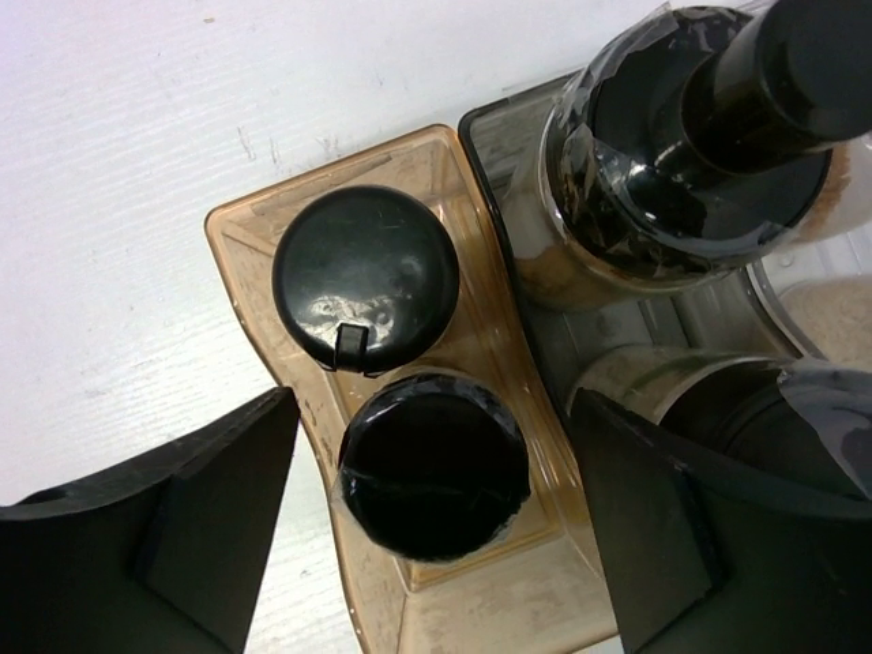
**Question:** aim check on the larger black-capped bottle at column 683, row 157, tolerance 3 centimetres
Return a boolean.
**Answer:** False

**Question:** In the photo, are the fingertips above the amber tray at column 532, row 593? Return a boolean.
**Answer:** True.

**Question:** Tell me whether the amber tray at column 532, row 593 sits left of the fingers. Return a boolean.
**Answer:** False

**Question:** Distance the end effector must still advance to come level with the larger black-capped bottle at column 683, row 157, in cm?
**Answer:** Looks like 1.1 centimetres.

